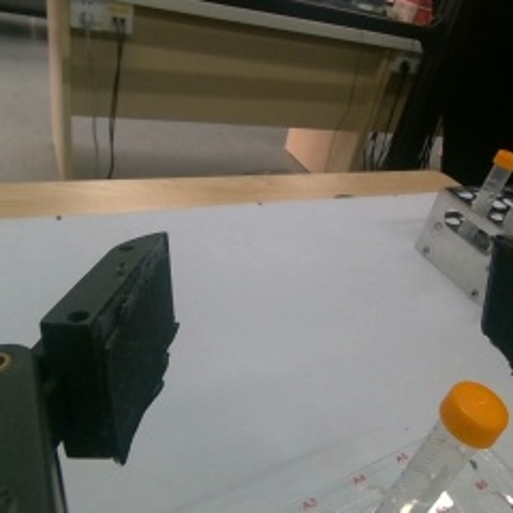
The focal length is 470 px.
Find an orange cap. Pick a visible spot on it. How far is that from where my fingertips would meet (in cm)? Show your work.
Where the fingertips would meet: pixel (322, 264), depth ≈ 11.2 cm
Orange cap: pixel (473, 409), depth ≈ 15.8 cm
Forward = object depth - fingertip depth = 15.8 - 11.2 = 4.6 cm
Right of the fingertips ≈ 5.6 cm
Down from the fingertips ≈ 5.0 cm
Straight-line distance = √(forward² + right² + down²) = √(4.6² + 5.6² + 5.0²) = 8.8 cm
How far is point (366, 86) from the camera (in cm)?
178.3
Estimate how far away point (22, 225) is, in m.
0.384
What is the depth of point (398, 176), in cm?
72.5
